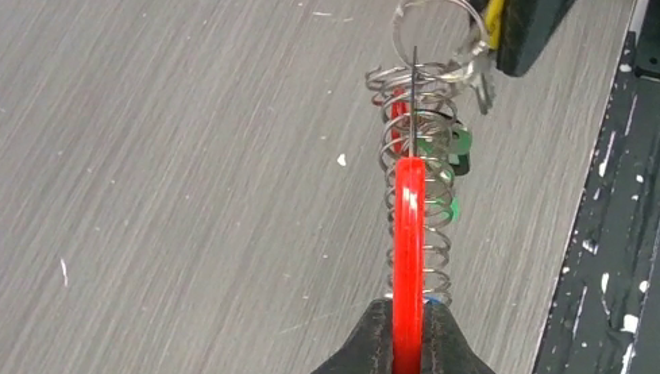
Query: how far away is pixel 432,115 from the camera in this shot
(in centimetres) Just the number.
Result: 16
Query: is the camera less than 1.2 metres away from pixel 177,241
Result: yes
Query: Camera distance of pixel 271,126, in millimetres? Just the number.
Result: 516
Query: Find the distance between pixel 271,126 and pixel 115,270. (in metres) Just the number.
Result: 0.17
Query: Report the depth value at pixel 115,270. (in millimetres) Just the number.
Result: 490
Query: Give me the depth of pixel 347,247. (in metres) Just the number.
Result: 0.45
